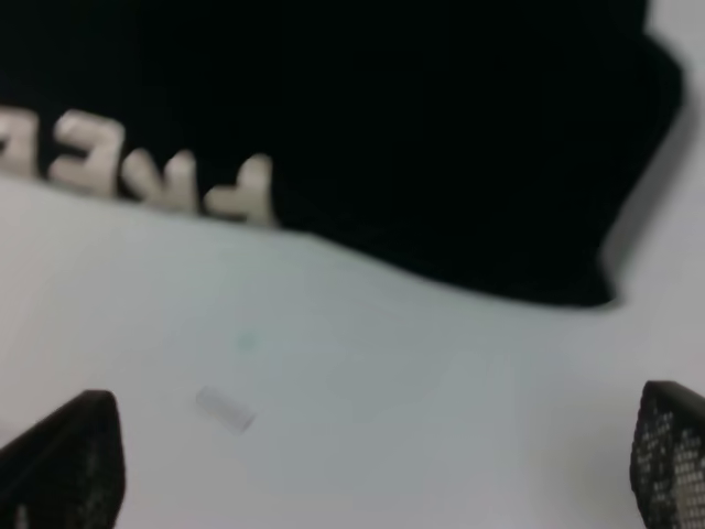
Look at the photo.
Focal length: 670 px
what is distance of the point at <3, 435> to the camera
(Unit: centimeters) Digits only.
35.5
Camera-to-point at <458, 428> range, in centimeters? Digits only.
33.9
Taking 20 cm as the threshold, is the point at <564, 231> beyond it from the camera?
Yes
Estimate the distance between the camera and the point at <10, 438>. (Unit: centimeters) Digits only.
35.6
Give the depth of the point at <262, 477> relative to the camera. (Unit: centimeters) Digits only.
34.8
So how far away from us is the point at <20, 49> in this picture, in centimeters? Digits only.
32.0
